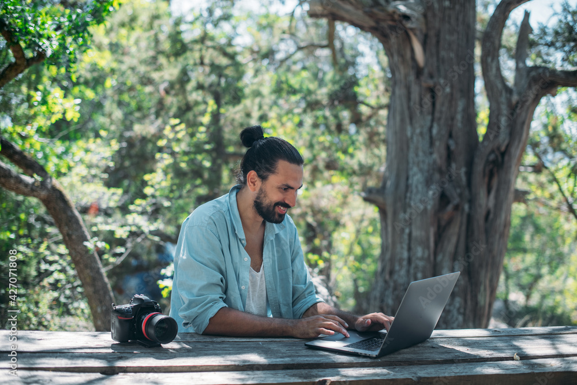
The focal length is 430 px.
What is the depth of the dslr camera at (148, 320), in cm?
165.8
